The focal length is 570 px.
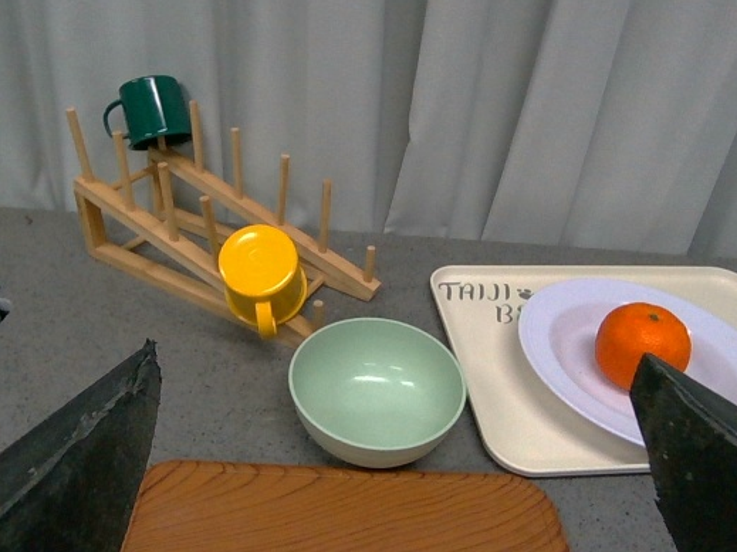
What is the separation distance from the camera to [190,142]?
0.655 m

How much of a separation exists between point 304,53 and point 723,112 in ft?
1.541

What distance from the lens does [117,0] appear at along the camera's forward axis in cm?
58.0

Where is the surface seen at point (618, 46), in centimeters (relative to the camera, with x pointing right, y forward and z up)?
(25.9, 59.4, 23.9)

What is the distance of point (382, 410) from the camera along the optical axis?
473 mm

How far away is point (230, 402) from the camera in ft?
1.551

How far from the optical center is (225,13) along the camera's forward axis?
597 millimetres

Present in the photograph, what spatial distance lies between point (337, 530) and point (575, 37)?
51.5 centimetres

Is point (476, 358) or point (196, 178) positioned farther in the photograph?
point (196, 178)

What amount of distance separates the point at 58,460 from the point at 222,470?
36.3 centimetres

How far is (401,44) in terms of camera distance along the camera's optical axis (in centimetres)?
61.1

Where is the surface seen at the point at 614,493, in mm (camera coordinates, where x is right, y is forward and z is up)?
(183, 432, -162)

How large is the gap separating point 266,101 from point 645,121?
426 mm

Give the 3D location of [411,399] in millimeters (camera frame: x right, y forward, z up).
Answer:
(35, 480, -103)

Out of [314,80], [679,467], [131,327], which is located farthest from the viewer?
[314,80]

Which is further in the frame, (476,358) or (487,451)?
(476,358)

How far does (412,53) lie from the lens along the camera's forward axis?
2.019 ft

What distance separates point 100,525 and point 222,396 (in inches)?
16.25

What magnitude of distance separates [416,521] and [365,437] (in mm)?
80

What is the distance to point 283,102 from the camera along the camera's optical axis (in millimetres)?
632

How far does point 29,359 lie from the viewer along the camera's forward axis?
49.2cm

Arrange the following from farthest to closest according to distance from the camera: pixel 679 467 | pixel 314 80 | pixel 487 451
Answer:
pixel 314 80 > pixel 487 451 > pixel 679 467

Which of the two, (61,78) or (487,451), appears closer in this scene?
(487,451)
